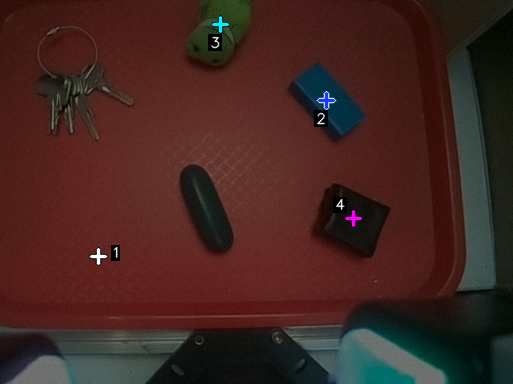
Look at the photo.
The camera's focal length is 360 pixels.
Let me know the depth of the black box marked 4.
About 26.0 centimetres from the camera.
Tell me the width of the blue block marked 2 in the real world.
The blue block marked 2: about 3.3 centimetres.
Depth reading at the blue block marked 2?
Somewhere near 28.0 centimetres.
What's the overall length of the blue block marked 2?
About 5.9 centimetres.
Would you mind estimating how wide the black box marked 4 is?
Probably around 4.7 centimetres.
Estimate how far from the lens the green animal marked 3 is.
Approximately 26.8 centimetres.
